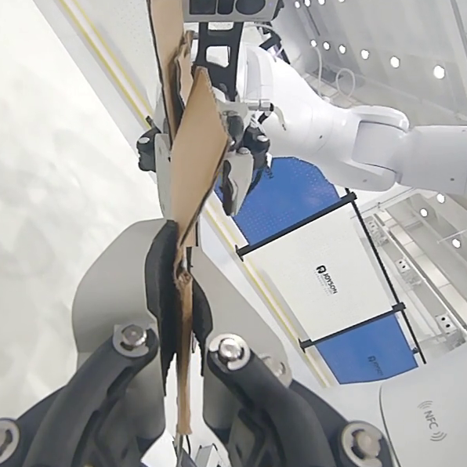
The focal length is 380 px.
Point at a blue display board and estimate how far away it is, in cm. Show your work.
Location: (372, 351)
Edge pixels: (329, 367), (407, 339)
Size in pixels = √((407 - 329)² + (367 - 339)²) = 83 px
True size ≈ 78.4 cm
Depth = focal length · true size / size in pixels = 380 · 78.4 / 83 = 358.9 cm
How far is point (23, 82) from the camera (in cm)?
43.9
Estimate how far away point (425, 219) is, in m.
6.116
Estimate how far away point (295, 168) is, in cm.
308.3
